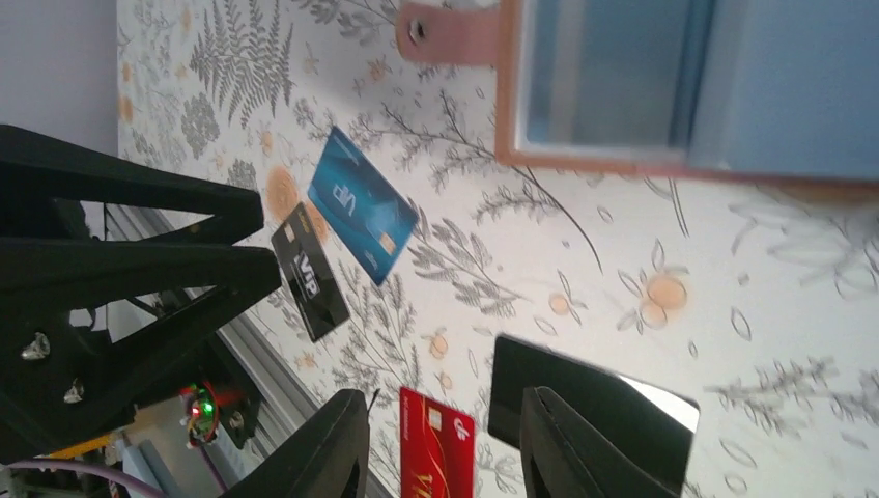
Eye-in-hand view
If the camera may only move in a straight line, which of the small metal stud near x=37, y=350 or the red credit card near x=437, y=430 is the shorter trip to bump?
the small metal stud
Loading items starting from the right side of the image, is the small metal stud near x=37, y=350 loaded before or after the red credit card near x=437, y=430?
after
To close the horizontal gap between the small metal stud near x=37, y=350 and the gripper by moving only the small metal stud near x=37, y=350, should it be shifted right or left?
right
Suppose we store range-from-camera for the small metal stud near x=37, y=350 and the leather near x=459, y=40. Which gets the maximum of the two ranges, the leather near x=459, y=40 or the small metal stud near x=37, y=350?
the leather
